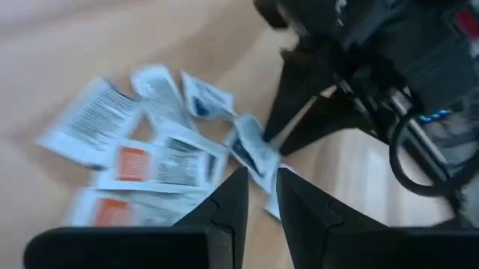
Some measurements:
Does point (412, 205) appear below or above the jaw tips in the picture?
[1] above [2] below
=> [2] below
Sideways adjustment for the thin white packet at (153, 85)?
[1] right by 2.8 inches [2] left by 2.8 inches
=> [2] left by 2.8 inches
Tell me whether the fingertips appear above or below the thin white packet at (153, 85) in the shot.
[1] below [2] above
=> [1] below
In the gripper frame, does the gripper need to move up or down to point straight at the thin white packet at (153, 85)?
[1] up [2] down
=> [1] up
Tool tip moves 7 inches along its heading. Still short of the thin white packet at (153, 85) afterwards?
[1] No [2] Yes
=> [1] No
